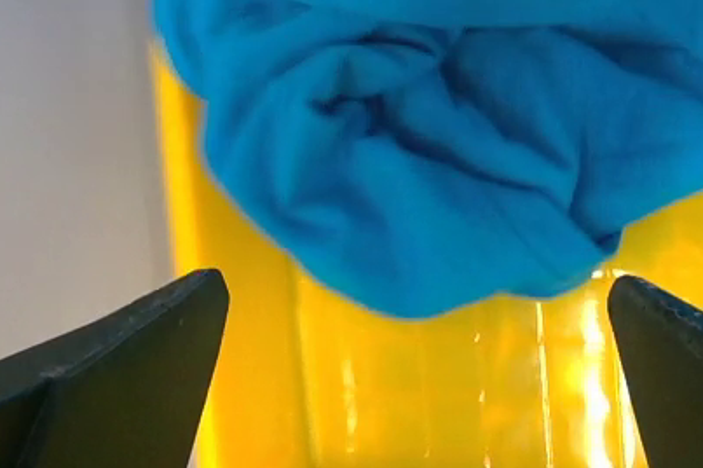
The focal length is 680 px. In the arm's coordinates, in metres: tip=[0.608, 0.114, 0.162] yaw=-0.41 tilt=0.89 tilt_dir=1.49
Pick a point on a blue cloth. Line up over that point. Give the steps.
Blue cloth: at (499, 21)
Going straight down, the gripper lands at: (510, 250)
Offset right in the picture ≈ -0.002 m
Offset up in the picture ≈ 0.072 m
Picture right, in the arm's axes = (cos(yaw), sin(yaw)) = (cos(-0.41), sin(-0.41)) = (0.917, -0.399)
Picture up, in the arm's axes = (-sin(yaw), cos(yaw)) = (0.399, 0.917)
Move = offset right * picture right + offset up * picture up = -0.002 * (0.917, -0.399) + 0.072 * (0.399, 0.917) = (0.027, 0.067) m
Goal = tip + move = (0.608, 0.114) + (0.027, 0.067) = (0.635, 0.181) m
Length of the move = sqrt(0.027^2 + 0.067^2) = 0.072 m
Already lined up (within 0.02 m)? 0.072 >= 0.02, so no
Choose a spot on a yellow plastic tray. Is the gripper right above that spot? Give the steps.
Yellow plastic tray: at (452, 461)
Going straight down, the gripper lands at: (510, 250)
Offset right in the picture ≈ -0.038 m
Offset up in the picture ≈ -0.101 m
Picture right, in the arm's axes = (cos(yaw), sin(yaw)) = (cos(-0.41), sin(-0.41)) = (0.917, -0.399)
Picture up, in the arm's axes = (-sin(yaw), cos(yaw)) = (0.399, 0.917)
Move = offset right * picture right + offset up * picture up = -0.038 * (0.917, -0.399) + (-0.101) * (0.399, 0.917) = (-0.075, -0.077) m
Goal = tip + move = (0.608, 0.114) + (-0.075, -0.077) = (0.533, 0.037) m
Length of the move = sqrt((-0.075)^2 + (-0.077)^2) = 0.107 m
Lined up (within 0.02 m)? 0.107 >= 0.02, so no
